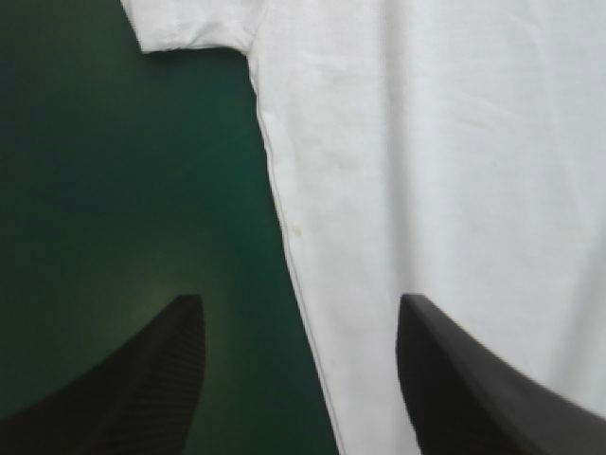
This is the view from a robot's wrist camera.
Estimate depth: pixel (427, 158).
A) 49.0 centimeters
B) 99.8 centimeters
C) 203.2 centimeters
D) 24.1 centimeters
D)

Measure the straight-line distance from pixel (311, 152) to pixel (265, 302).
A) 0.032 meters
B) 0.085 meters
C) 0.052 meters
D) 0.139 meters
B)

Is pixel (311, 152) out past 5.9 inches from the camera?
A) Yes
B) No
A)

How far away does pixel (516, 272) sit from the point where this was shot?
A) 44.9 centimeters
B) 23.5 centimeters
B)

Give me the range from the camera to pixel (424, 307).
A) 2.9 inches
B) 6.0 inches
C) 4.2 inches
C)

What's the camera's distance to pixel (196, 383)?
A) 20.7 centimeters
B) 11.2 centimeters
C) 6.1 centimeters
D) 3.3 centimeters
B)

